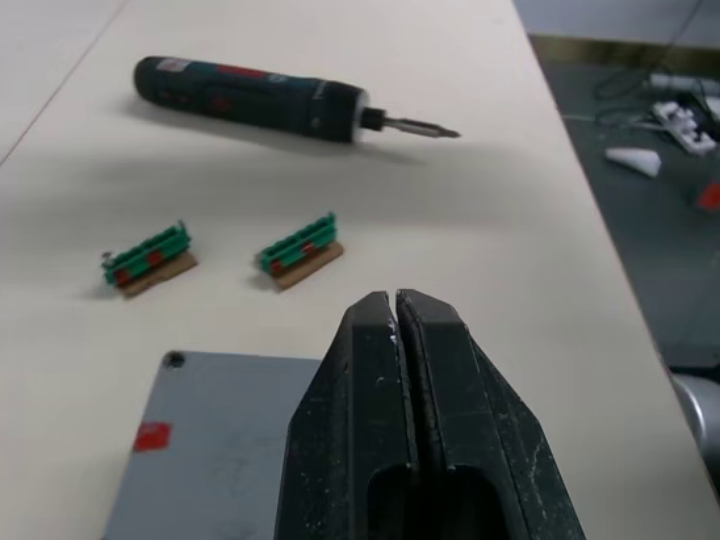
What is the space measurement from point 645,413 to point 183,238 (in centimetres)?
24.8

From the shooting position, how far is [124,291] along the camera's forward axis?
27.0 cm

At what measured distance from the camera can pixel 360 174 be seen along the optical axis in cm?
34.9

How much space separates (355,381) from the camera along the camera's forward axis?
6.7 cm

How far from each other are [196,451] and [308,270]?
0.140 m

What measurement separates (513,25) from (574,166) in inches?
9.23

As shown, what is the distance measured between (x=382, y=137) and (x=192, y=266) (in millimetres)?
173

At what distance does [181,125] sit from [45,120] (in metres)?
0.105

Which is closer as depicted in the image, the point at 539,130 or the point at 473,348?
the point at 473,348

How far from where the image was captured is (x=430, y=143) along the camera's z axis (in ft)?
1.232

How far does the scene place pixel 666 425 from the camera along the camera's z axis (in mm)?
242

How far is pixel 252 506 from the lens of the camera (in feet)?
0.493

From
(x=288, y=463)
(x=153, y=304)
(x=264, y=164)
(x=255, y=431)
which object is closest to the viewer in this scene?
(x=288, y=463)

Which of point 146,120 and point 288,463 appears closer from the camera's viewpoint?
point 288,463

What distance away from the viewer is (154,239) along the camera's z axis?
271 mm

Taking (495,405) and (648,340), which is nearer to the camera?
(495,405)

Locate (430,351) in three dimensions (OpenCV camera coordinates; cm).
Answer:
(1.0, 1.1, 7.1)

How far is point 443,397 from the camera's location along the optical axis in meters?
0.065

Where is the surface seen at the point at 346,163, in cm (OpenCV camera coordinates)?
(-1.0, -7.3, 35.6)

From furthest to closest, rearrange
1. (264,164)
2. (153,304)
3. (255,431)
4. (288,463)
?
1. (264,164)
2. (153,304)
3. (255,431)
4. (288,463)

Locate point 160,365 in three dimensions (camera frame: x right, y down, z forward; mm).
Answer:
(-71, 34, 181)

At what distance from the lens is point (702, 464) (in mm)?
231
